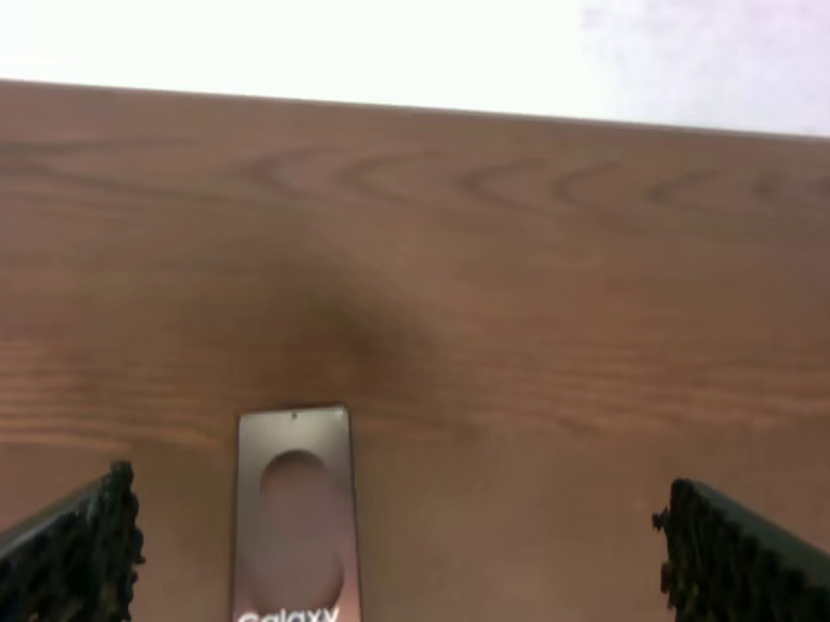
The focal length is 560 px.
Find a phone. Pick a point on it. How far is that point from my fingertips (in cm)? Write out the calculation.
Where the fingertips would meet: pixel (410, 510), depth ≈ 9.5 cm
Phone: pixel (294, 481), depth ≈ 36.6 cm
Forward = object depth − fingertip depth = 36.6 − 9.5 = 27.1 cm
Right of the fingertips ≈ -7.8 cm
Down from the fingertips ≈ 7.7 cm
Total distance = √(forward² + right² + down²) = √(27.1² + (-7.8)² + 7.7²) = 29.2 cm
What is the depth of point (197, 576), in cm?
33.4
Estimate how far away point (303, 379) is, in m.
0.410
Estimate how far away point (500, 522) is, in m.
0.379
